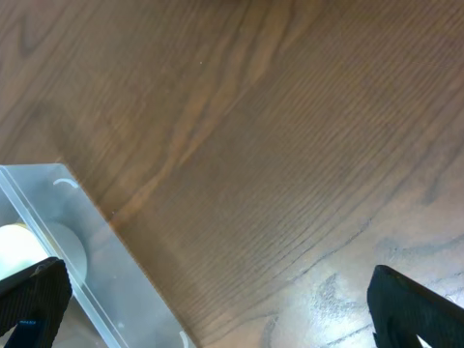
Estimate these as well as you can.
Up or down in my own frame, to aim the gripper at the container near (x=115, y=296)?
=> down
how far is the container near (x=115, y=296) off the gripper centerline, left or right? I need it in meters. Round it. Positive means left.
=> 0.13
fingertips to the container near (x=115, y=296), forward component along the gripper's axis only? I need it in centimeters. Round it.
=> 22
